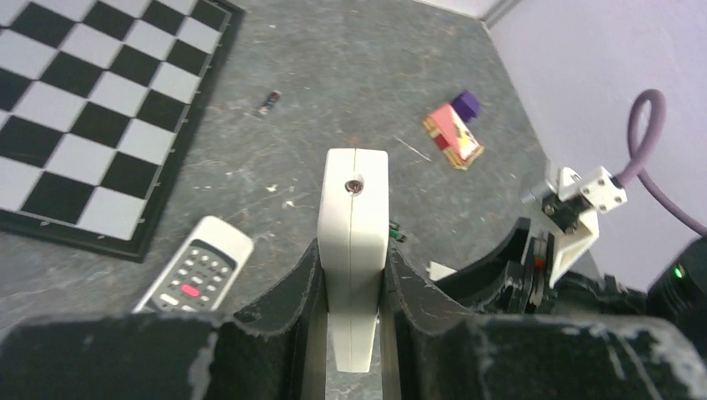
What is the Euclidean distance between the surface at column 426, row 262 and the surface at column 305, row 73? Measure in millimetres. That's roughly 292mm.
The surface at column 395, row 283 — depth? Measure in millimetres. Around 96mm.
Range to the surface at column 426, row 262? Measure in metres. It's 0.463m away.
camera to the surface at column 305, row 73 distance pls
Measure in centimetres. 47.1cm.
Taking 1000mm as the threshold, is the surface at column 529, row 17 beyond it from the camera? No.
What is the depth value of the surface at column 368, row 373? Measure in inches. 14.4in from the camera.
